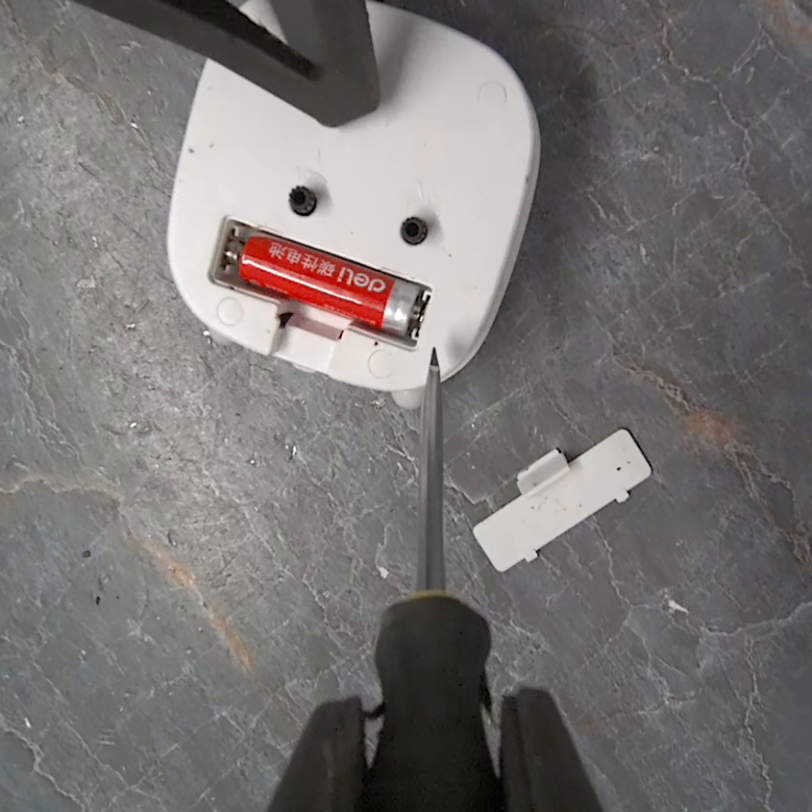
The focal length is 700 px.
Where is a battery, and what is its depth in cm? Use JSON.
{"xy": [268, 262], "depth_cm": 18.2}
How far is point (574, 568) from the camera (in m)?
0.23
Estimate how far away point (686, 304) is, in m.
0.22
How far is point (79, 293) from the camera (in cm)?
23.0
